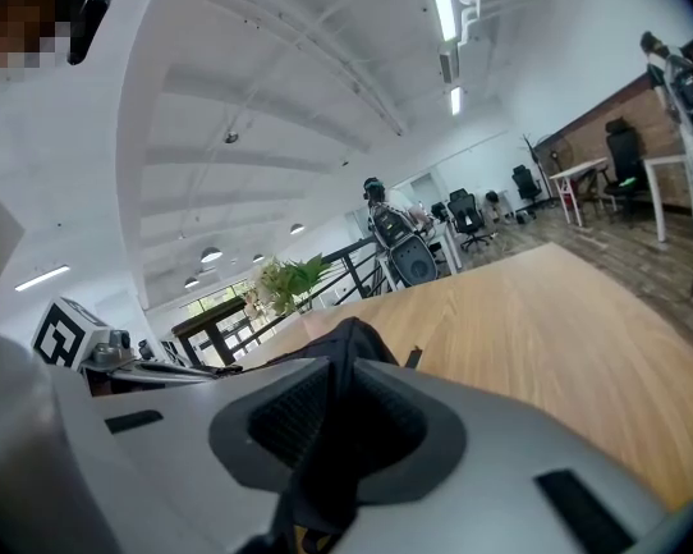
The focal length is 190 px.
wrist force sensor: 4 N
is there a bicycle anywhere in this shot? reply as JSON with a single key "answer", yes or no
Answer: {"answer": "no"}
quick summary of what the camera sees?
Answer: A tilted wide-angle view of an office with a wooden tabletop up close, grey gripper parts in the foreground, and desks, black chairs, a railing and a plant behind.
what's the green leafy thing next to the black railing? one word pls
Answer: plant
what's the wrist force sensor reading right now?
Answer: The wrist force sensor reads 4 N.
What is the distance between the point near column 349, row 339 and pixel column 440, row 237, measured point to point? Reply in plain English.
Answer: The straight-line distance between the point near column 349, row 339 and pixel column 440, row 237 is 1.94 m.
